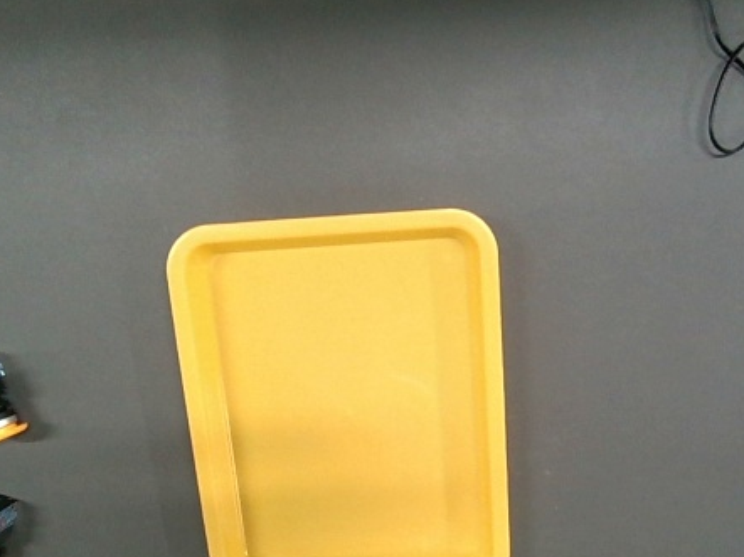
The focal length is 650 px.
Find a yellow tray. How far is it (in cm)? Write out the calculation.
Position in the image: (345, 408)
Opposite edges: (187, 416), (504, 398)
Span in pixels = sqrt((504 - 187)^2 + (416 - 398)^2) = 318 px
Physical span: about 26.6 cm
Depth = focal length * physical span / span in pixels = 650 * 26.6 / 318 = 54.4 cm
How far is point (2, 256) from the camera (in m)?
0.549
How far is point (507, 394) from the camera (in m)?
0.570
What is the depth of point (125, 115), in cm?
52.3
